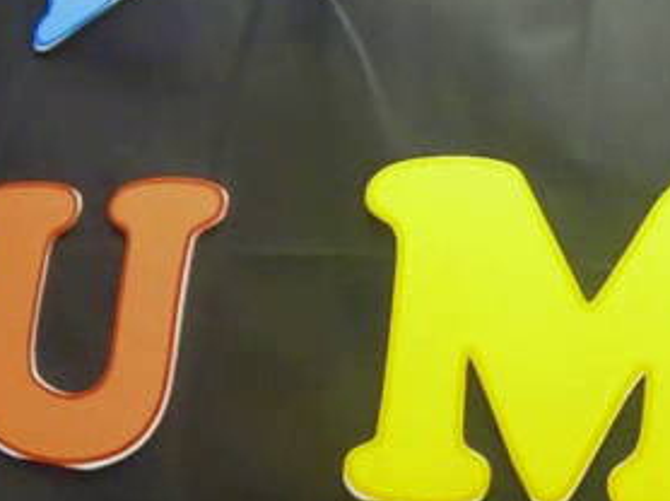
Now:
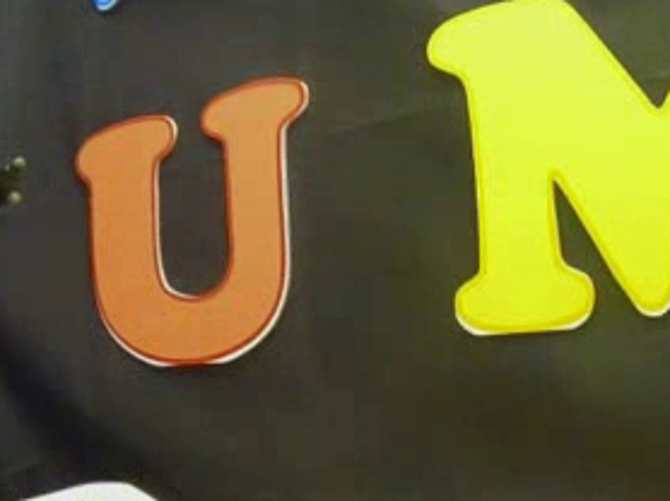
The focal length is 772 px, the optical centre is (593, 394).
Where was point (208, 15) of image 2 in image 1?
[146, 88]
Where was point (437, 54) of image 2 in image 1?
[375, 198]
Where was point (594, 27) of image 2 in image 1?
[540, 202]
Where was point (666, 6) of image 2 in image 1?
[616, 193]
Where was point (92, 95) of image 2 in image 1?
[4, 141]
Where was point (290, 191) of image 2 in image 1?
[187, 305]
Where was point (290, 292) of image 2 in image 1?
[168, 412]
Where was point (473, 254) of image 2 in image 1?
[373, 417]
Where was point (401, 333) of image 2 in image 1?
[279, 475]
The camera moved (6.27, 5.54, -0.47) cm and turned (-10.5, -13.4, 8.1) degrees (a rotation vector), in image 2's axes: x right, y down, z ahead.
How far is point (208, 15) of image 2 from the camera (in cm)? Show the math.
Match in image 1: (146, 88)
Lens distortion: too large to triangulate
Depth by eye ≈ 68.4 cm
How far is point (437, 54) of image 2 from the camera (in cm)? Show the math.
Match in image 1: (375, 198)
Lens distortion: too large to triangulate
Depth by eye ≈ 62.7 cm
